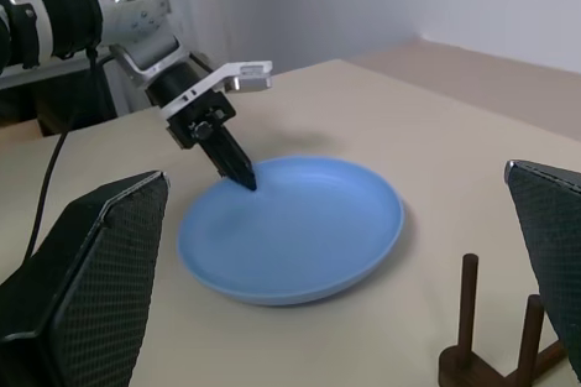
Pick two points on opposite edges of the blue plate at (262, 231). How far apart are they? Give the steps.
Real size ≈ 18.8 cm
Edges: (179, 231), (399, 231)
Size in pixels = 399 − 179 = 220 px
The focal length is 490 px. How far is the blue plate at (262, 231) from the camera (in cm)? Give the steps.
Distance = focal length × real size ÷ size in pixels = 490 × 18.8 ÷ 220 = 41.9 cm
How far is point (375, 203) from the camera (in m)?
0.45
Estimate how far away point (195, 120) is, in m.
0.47
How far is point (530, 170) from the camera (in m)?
0.09
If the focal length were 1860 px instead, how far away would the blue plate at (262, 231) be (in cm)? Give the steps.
Distance = focal length × real size ÷ size in pixels = 1860 × 18.8 ÷ 220 = 158.9 cm
